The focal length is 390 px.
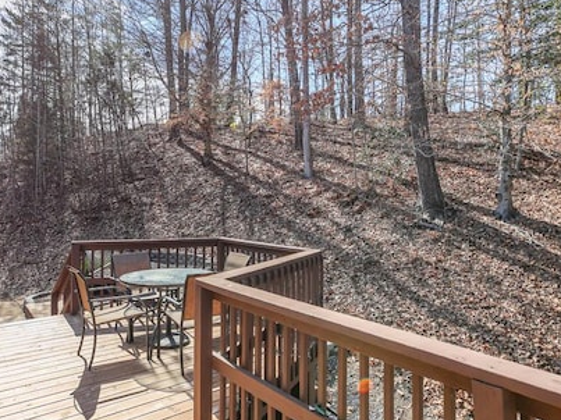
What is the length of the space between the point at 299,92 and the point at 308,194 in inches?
111

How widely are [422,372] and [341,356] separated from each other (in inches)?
14.9

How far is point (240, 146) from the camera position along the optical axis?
45.9 ft

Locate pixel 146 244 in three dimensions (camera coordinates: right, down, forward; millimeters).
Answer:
(-1793, 445, 5126)

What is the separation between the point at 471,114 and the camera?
415 inches

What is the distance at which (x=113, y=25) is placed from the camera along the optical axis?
1364cm

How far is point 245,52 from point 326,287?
9.98m

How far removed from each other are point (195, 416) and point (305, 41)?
6.96 meters

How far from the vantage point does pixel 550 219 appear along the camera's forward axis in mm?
7154

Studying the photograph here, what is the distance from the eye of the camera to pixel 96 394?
9.91 feet

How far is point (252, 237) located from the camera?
9.04 metres

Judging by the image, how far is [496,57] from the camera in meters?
6.55

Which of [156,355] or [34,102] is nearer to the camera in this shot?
[156,355]

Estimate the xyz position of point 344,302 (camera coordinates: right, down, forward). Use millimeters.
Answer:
(1007, 1464, 6363)

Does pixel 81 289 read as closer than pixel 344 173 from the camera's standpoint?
Yes

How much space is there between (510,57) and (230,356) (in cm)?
651

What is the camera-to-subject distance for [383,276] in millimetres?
6731

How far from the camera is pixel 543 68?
6126 mm

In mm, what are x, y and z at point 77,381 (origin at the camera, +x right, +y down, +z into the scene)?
(-1682, 1409, 3210)

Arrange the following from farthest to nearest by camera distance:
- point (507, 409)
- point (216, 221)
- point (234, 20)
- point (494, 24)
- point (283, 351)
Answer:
point (234, 20) > point (216, 221) > point (494, 24) > point (283, 351) > point (507, 409)

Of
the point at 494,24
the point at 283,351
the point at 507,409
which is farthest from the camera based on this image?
the point at 494,24

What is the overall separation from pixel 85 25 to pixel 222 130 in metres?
6.41

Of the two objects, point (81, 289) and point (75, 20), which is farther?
point (75, 20)
